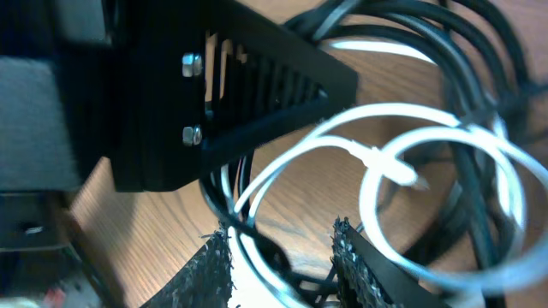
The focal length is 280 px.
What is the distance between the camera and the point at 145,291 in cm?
34.0

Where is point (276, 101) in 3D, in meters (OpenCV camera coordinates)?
(0.002, -0.018, 0.096)

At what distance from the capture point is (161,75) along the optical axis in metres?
0.07

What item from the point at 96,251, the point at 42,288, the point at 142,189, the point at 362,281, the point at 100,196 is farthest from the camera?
the point at 100,196

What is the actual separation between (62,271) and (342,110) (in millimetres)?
409

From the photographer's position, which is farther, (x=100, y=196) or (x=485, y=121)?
(x=100, y=196)

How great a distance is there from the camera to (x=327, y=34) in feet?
0.31

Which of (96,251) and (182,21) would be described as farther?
(96,251)

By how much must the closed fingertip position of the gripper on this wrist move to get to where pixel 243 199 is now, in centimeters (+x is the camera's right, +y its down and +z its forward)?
(-1.1, -1.6, 1.7)

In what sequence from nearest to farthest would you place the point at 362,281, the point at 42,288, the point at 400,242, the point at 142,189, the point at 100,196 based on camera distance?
1. the point at 362,281
2. the point at 142,189
3. the point at 400,242
4. the point at 42,288
5. the point at 100,196

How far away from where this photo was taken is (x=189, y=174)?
0.09m

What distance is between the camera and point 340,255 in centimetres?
7.7

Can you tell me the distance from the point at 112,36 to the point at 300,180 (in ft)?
0.93

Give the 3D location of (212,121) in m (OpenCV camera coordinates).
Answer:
(-0.019, -0.010, 0.091)

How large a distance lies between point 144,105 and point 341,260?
0.222 feet

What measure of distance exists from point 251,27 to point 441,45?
0.07 meters

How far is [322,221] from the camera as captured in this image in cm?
30.2

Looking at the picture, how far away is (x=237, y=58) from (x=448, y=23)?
0.07m

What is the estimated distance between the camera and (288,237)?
1.011ft

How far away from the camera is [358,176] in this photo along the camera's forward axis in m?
0.31

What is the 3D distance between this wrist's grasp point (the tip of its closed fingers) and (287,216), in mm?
227

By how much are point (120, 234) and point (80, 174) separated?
38.6cm

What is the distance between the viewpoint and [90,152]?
0.206ft

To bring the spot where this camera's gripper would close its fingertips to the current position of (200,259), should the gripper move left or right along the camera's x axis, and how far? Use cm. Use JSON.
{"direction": "left", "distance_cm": 1.9}

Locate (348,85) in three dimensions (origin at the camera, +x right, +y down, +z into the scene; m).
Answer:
(0.028, -0.025, 0.101)

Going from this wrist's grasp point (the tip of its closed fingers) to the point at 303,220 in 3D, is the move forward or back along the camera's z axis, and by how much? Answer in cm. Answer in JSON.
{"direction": "forward", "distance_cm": 21.5}

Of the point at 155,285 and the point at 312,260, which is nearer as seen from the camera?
the point at 312,260
